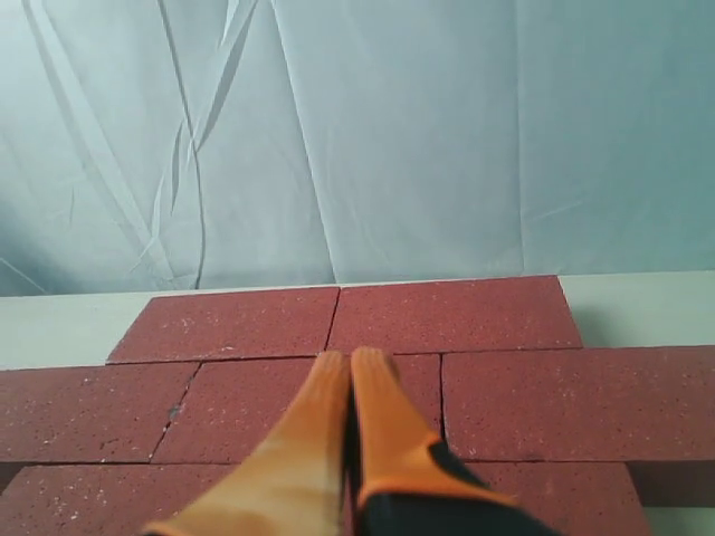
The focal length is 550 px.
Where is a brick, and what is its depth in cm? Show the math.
Pixel: (447, 319)
Edge pixels: (335, 319), (570, 312)
Size in the image = √((570 - 335)² + (319 - 312)²) = 235 px
Physical size ≈ 23.6 cm
Distance from the camera = focal length × physical size / size in the image = 550 × 23.6 / 235 = 55.2 cm
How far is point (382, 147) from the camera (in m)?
0.64
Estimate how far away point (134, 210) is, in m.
0.75
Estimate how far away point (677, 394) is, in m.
0.43
